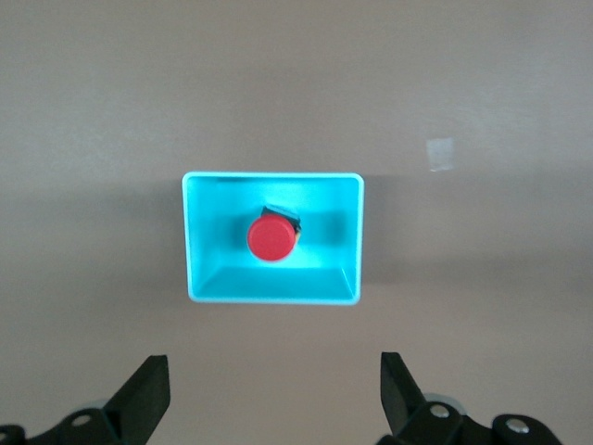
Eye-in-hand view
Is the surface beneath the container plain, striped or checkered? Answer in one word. Plain
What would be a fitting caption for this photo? A bright blue tray holds a round red object between two black gripper fingers.
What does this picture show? A rectangular blue container with a round red-topped object inside sits on a plain greyish-brown surface, with two black gripper fingers at the bottom edge.
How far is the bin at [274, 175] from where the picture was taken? ~29.4 centimeters
